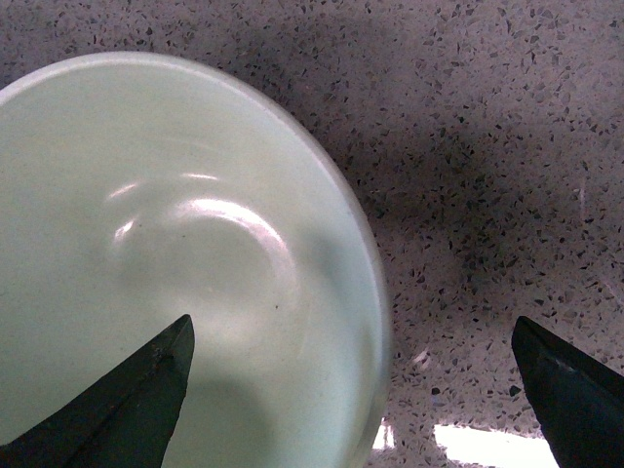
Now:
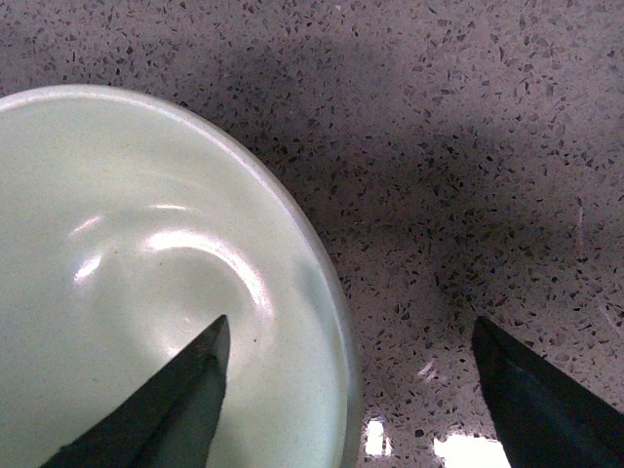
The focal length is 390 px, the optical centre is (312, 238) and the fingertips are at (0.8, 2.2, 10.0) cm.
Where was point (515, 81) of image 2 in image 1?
[522, 52]
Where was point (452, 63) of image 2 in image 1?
[462, 37]
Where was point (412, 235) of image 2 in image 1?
[426, 202]
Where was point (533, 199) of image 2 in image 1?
[541, 164]
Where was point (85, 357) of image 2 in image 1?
[112, 327]
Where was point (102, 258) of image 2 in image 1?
[127, 232]
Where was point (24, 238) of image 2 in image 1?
[55, 211]
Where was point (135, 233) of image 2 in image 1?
[158, 206]
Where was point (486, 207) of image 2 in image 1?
[495, 173]
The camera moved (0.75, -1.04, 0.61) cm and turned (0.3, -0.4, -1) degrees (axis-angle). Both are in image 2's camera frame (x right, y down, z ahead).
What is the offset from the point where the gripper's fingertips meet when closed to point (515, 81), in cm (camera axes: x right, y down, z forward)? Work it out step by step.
In image 1: (522, 52)
Lens distortion: small
Without the rotation = (522, 52) rotated by (-0.3, 0.4, 1) degrees = (528, 58)
Shift in y = 58 - 81 = -23 px
Pixels from centre = 58 - 238 = -180 px
Depth = (focal length * move down - pixels from centre * move ahead) / shift = (390 * (-1.04) - (-180) * 0.61) / (-23) = (-405.6 - (-109.8)) / (-23) = -295.8 / (-23) = 12.9 cm
Right of the camera = (x - centre x) * depth / focal length = (515 - 312) * 12.9 / 390 = 6.7 cm
Down from the camera = (y - centre y) * depth / focal length = (81 - 238) * 12.9 / 390 = -5.2 cm
From the fingertips = (right, down, depth) - fingertips = (6.7, -5.2, 12.9) - (0.8, 2.2, 10.0) = (5.9, -7.4, 2.9) cm
Is that point where the fingertips would close? no
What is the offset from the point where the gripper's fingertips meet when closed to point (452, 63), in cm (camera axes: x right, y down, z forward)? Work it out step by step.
In image 1: (462, 37)
Lens distortion: small, but the shift is too small to rely on once the turn is undone
Depth by eye ~ 12.5 cm
Right of the camera = (x - centre x) * depth / focal length = (452 - 312) * 12.5 / 390 = 4.5 cm
Down from the camera = (y - centre y) * depth / focal length = (63 - 238) * 12.5 / 390 = -5.6 cm
From the fingertips = (right, down, depth) - fingertips = (4.5, -5.6, 12.5) - (0.8, 2.2, 10.0) = (3.7, -7.8, 2.5) cm
Is that point where the fingertips would close? no
